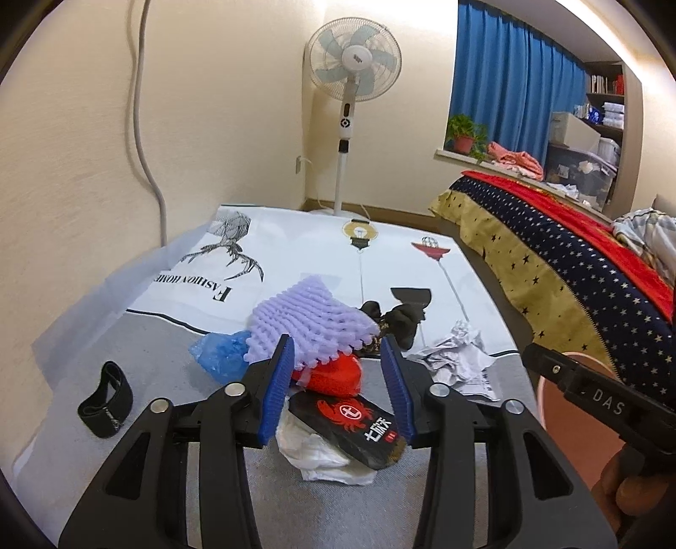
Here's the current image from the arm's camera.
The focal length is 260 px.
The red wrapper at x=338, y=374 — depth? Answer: Around 18.5 cm.
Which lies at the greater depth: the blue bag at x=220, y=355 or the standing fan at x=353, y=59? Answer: The standing fan is further.
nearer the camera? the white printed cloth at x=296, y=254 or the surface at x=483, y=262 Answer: The white printed cloth at x=296, y=254 is closer.
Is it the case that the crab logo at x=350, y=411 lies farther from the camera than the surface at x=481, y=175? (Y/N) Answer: N
